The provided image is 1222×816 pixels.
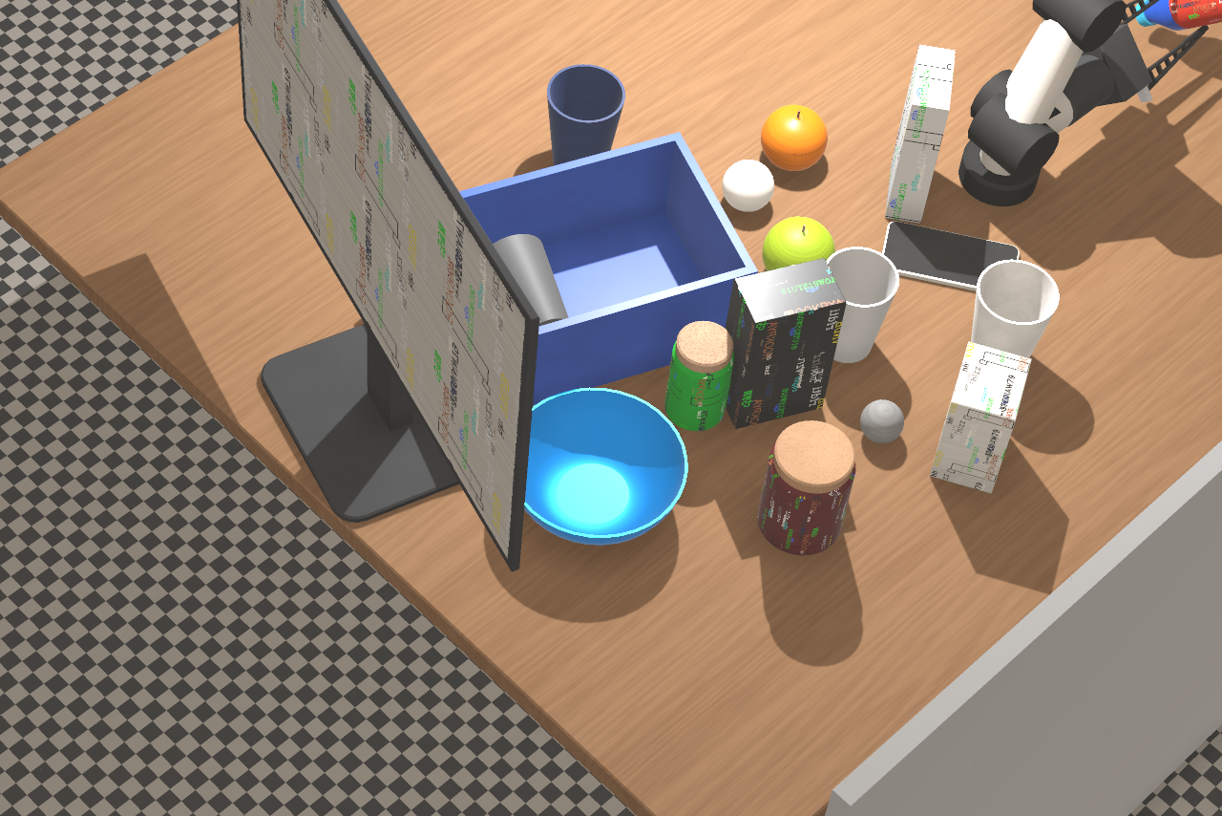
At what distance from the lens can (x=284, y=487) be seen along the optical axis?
11.218 feet

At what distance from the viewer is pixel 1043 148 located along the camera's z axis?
2858 mm

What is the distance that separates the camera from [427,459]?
269.0cm

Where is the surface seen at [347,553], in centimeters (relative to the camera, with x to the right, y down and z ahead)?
(-33.3, 18.3, 336.8)

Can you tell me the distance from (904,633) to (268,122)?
80.9cm

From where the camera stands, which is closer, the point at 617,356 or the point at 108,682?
the point at 617,356

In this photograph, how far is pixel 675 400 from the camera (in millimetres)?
2715

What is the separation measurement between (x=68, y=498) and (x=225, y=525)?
203 mm

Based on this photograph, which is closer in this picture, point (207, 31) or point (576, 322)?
point (576, 322)

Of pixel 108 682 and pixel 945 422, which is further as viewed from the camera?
pixel 108 682

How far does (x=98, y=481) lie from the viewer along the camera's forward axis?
3405mm

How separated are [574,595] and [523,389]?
1.432ft

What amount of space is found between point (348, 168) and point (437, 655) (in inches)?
38.41

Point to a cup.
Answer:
[583, 111]

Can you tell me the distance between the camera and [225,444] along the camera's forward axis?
135.89 inches

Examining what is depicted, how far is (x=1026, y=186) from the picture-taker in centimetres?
293.5

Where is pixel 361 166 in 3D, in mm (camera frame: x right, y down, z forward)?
(-227, -219, 2430)

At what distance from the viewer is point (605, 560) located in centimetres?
264.6
